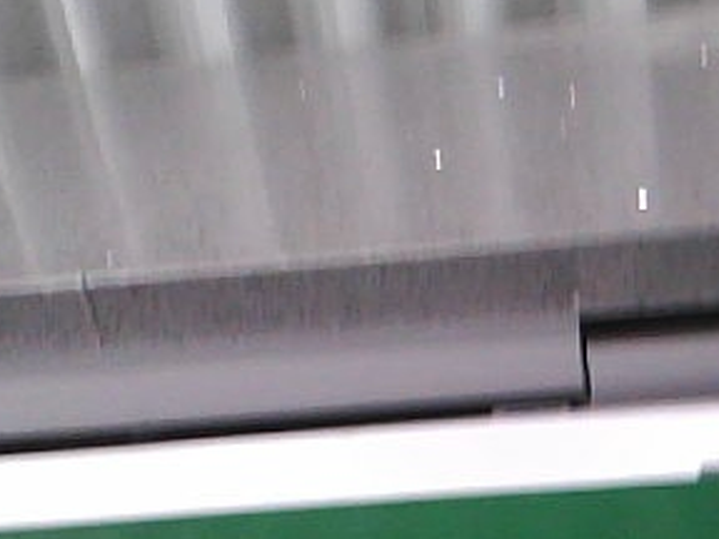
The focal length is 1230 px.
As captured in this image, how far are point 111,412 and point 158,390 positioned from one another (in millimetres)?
29

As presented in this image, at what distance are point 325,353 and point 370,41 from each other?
50.8 cm

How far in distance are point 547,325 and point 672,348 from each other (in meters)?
0.060

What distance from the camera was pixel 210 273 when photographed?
0.570 m

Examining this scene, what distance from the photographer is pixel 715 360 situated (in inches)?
22.16

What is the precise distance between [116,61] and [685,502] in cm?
81.8

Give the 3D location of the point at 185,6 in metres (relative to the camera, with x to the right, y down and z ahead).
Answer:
(-0.140, -0.214, 1.047)

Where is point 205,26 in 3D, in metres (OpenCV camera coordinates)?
(-0.124, -0.198, 1.045)

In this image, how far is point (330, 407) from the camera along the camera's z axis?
606 mm

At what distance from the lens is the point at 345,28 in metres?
1.028

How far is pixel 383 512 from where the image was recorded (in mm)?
393

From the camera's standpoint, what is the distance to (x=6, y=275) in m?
0.616

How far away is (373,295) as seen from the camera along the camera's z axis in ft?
1.835

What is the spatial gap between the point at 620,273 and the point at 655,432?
0.077 metres

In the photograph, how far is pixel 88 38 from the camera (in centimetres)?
106.4

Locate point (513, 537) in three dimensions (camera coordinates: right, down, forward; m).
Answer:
(0.046, 0.081, 0.366)

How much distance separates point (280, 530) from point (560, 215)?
0.772ft

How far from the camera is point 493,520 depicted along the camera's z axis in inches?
14.86
